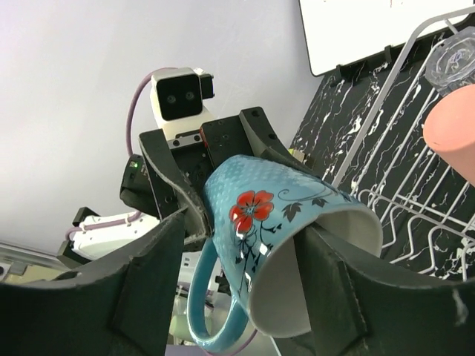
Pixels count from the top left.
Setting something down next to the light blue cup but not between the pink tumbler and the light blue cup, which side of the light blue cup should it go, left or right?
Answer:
left
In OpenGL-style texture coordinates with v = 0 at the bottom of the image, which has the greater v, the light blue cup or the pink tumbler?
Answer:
the pink tumbler
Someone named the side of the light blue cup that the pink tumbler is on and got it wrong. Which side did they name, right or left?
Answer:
left
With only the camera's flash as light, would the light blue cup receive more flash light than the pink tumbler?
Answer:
yes
